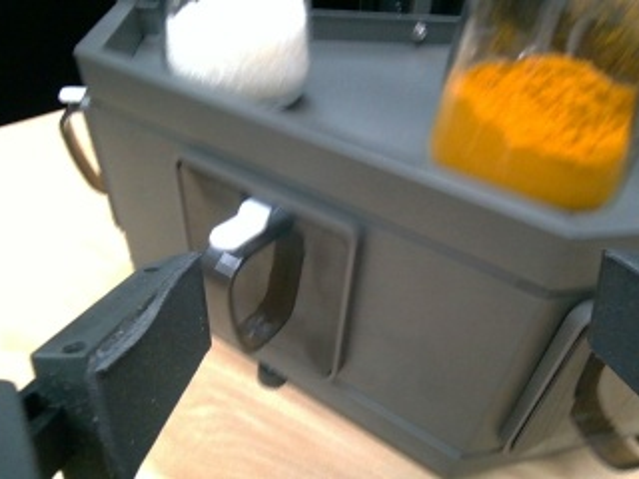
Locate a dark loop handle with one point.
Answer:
(258, 286)

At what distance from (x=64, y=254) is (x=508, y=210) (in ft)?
0.89

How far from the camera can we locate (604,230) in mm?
95

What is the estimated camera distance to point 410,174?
123 mm

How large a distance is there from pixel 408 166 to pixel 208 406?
6.01 inches

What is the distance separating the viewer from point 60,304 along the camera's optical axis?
10.03 inches

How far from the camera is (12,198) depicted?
0.33 meters

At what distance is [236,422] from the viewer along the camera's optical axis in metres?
0.20

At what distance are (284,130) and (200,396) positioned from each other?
14.0 centimetres

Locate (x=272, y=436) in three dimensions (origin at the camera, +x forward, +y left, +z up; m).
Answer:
(0.197, 0.021, -0.088)

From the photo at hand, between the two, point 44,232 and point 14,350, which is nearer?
point 14,350

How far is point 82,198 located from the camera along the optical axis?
0.33 meters

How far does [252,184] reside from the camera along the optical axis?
0.514 feet

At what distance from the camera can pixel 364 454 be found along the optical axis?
7.44 inches

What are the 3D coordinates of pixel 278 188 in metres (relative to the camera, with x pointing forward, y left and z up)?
(0.153, 0.014, 0.018)
